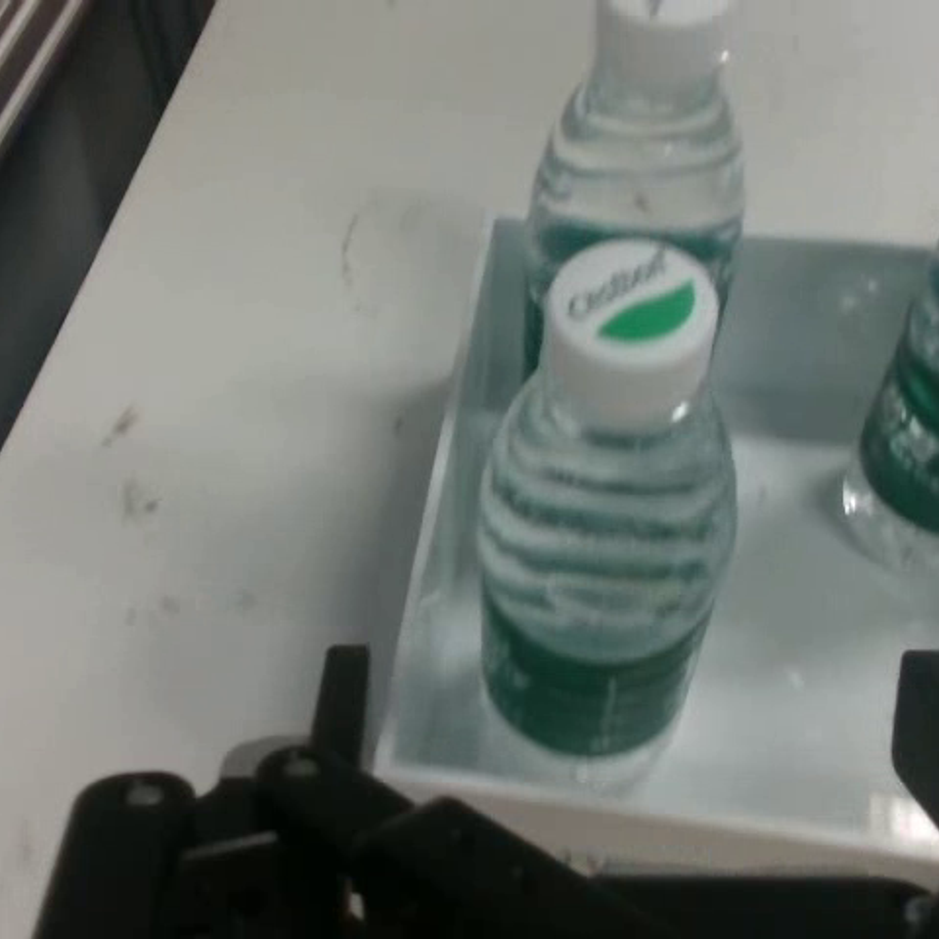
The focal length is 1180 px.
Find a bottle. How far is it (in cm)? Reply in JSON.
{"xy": [607, 503], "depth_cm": 26.1}
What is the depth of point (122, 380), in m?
0.467
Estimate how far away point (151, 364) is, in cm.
47.1
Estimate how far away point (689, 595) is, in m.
0.275
